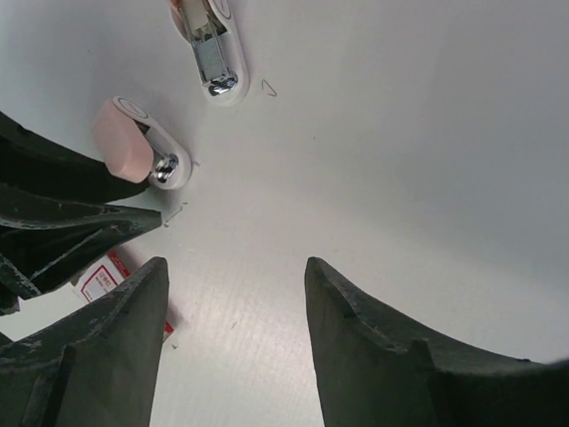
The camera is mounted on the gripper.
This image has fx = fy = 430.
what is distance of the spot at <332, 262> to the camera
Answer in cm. 22.6 cm
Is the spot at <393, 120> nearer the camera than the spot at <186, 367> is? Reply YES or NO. YES
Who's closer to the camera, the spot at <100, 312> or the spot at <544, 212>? the spot at <100, 312>
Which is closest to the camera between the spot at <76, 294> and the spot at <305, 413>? the spot at <305, 413>
